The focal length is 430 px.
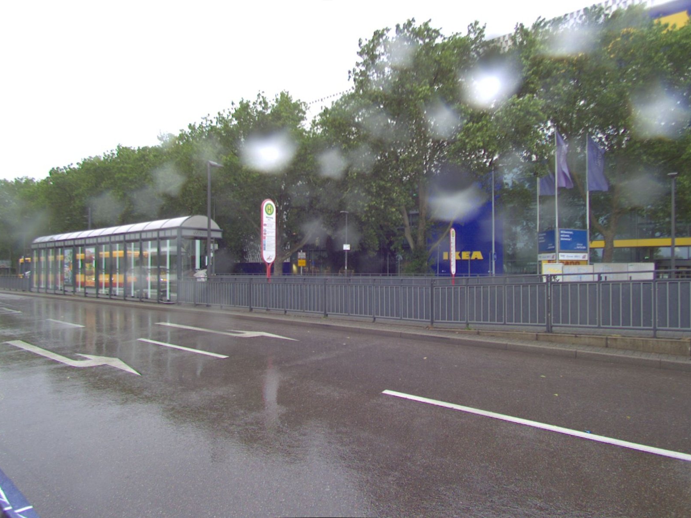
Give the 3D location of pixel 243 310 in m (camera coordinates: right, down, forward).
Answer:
(-3.04, 1.49, 12.73)

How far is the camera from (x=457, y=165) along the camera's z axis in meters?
27.4

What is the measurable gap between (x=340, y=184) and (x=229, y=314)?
25.0m

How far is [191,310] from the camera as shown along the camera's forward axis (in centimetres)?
1343

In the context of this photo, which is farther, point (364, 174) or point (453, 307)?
point (364, 174)

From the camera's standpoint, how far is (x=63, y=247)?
2149 cm

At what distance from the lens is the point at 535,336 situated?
731cm

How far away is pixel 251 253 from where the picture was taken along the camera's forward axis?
74988 mm

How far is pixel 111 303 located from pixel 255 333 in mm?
8312

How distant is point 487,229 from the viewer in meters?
58.2

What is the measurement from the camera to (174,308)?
14.0 metres

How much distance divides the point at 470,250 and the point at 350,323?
173 ft

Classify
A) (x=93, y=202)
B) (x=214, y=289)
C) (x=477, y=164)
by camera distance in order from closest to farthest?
(x=214, y=289)
(x=477, y=164)
(x=93, y=202)

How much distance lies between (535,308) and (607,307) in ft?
3.45

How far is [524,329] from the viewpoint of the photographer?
7.71m

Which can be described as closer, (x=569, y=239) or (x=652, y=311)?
(x=652, y=311)

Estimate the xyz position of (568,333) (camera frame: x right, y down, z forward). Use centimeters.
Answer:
(361, 117, 711)

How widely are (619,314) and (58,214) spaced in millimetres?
71804

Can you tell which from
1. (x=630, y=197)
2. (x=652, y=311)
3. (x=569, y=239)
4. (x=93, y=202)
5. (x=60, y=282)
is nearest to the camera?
(x=652, y=311)

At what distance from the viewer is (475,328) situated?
26.6 ft

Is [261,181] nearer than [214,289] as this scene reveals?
No

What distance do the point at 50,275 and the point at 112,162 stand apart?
4148 centimetres

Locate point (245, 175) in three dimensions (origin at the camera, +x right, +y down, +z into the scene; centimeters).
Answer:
(-891, -724, 3805)
